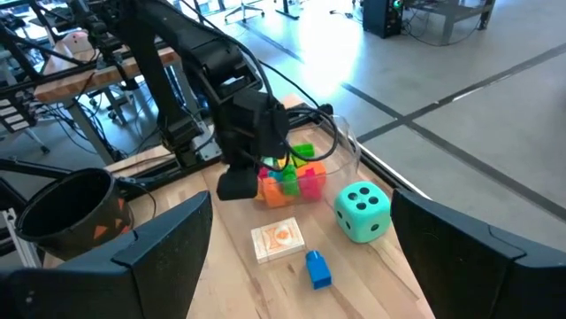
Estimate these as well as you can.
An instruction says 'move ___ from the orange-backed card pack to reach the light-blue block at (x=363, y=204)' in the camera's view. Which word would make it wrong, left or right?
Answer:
left
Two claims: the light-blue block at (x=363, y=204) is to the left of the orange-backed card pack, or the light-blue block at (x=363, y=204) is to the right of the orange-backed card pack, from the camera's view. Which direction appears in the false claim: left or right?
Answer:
left
